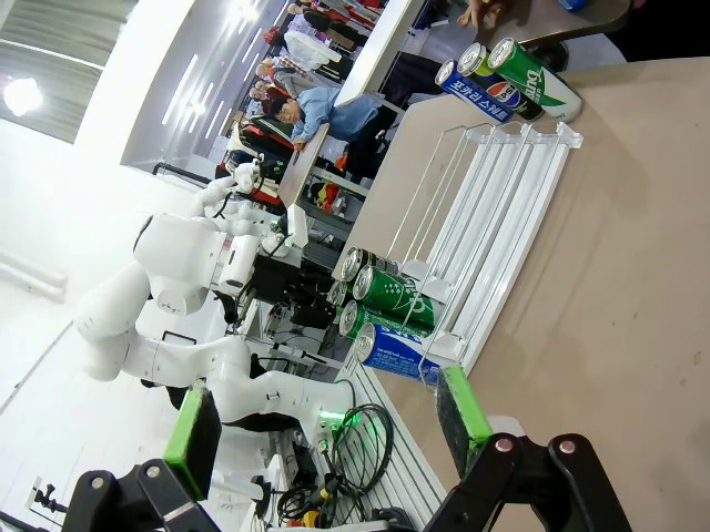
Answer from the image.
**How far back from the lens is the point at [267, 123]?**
Looks like 430.4 cm.

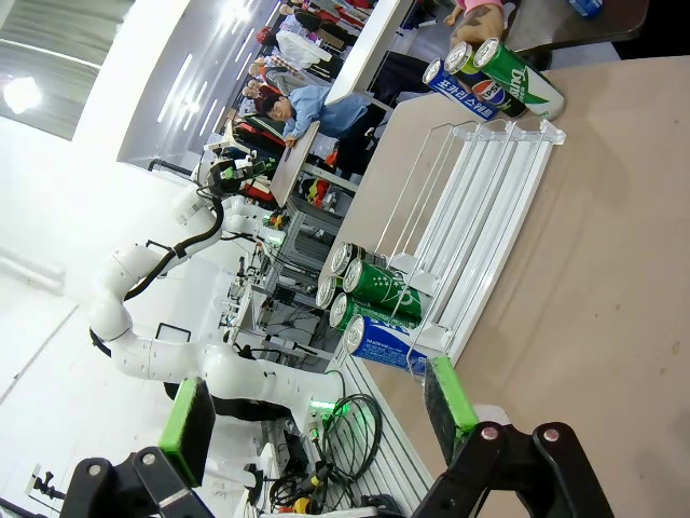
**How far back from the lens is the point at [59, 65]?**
Looks like 328.8 cm.

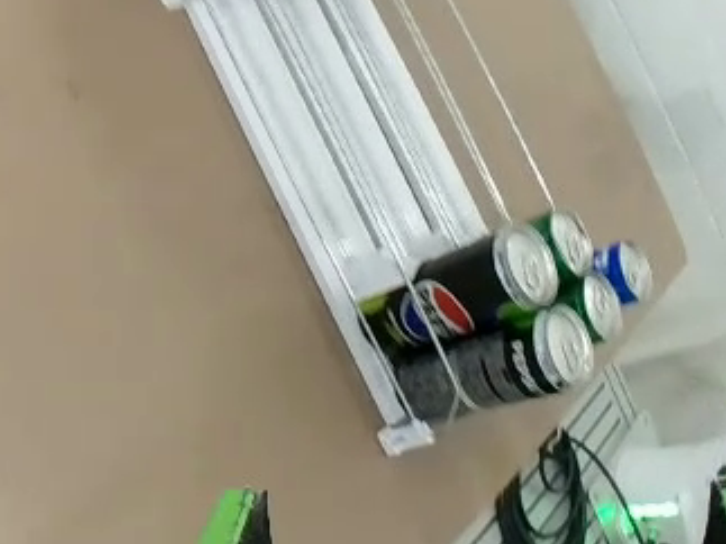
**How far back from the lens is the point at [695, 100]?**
Looks like 186.9 cm.

